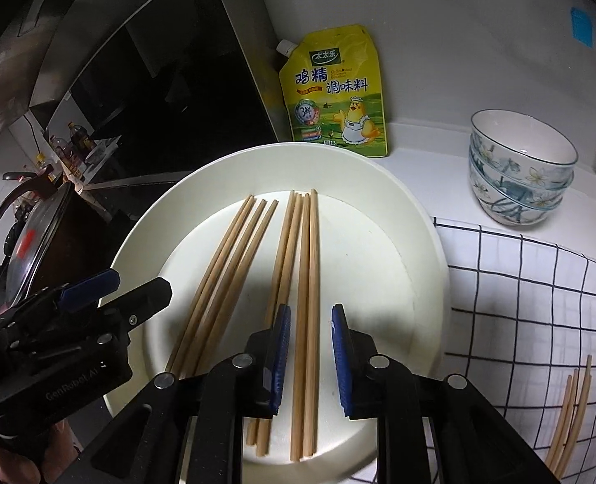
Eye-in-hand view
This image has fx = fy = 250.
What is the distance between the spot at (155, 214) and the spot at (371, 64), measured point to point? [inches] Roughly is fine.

12

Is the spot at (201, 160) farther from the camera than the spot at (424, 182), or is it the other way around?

spot at (201, 160)

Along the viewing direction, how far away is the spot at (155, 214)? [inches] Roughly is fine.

10

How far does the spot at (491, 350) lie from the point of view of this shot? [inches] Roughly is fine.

6

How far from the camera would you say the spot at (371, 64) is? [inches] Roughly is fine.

9

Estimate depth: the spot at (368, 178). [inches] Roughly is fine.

8

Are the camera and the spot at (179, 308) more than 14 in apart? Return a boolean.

False

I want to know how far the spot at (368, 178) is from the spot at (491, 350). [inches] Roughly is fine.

7

